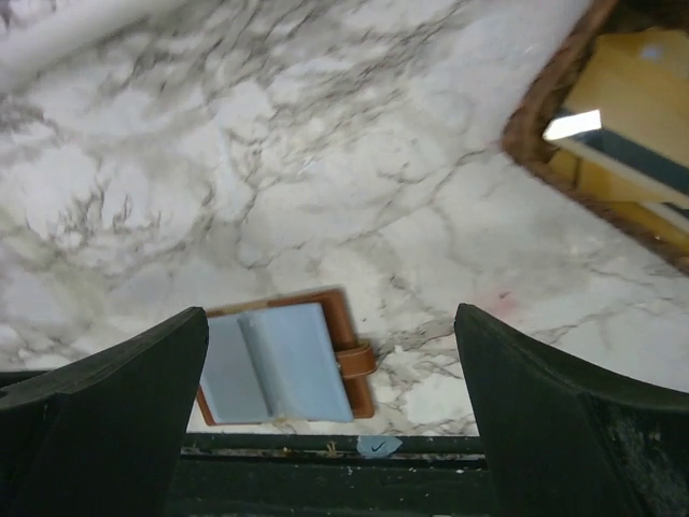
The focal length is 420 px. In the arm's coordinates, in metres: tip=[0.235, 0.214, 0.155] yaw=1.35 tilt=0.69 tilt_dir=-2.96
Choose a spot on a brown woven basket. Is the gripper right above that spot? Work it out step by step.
Brown woven basket: pixel (628, 18)
Going straight down, the gripper lands at: (404, 240)
Offset right in the picture ≈ 0.114 m
Offset up in the picture ≈ 0.122 m
Picture right, in the arm's axes = (cos(yaw), sin(yaw)) = (cos(1.35), sin(1.35)) = (0.219, 0.976)
Picture up, in the arm's axes = (-sin(yaw), cos(yaw)) = (-0.976, 0.219)
Move = offset right × picture right + offset up × picture up = 0.114 × (0.219, 0.976) + 0.122 × (-0.976, 0.219) = (-0.094, 0.138) m
Target = tip + move = (0.235, 0.214) + (-0.094, 0.138) = (0.141, 0.352) m
Length of the move = √((-0.094)² + 0.138²) = 0.167 m
Lined up (within 0.02 m)? 0.167 ≥ 0.02, so no
